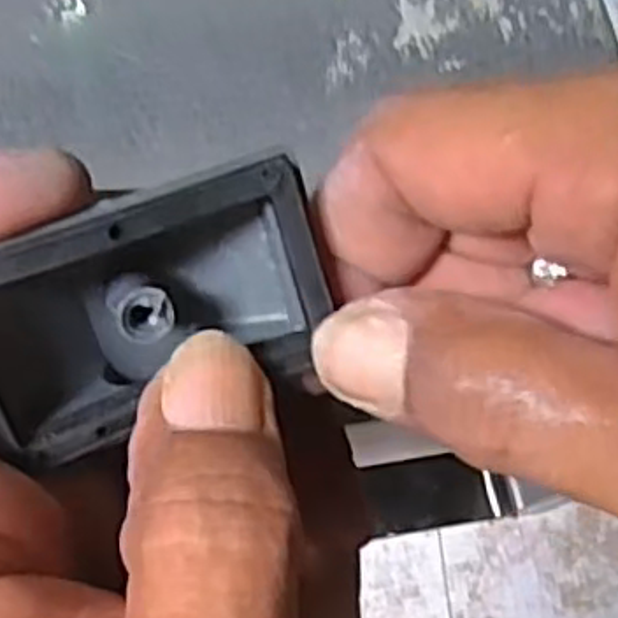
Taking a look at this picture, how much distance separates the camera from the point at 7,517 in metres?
0.149

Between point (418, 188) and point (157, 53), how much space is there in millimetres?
178

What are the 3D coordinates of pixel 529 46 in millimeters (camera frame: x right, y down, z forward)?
(69, -82, 319)

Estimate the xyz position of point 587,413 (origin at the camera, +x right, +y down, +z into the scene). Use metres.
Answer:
(0.040, 0.015, 0.146)

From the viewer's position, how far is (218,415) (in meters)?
0.157

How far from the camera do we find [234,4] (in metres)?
0.322

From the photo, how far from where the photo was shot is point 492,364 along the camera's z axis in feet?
0.504

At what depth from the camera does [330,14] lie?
12.63 inches

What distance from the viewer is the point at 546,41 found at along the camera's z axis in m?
0.320

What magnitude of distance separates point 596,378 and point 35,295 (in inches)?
3.70

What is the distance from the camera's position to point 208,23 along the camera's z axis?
0.319 meters

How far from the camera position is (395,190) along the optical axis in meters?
0.161

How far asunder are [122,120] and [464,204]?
17.4 centimetres

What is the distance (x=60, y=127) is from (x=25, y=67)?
24 millimetres

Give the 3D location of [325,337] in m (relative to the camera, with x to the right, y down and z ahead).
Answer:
(0.003, 0.005, 0.167)

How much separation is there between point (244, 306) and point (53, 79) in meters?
0.159

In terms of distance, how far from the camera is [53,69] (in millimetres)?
312
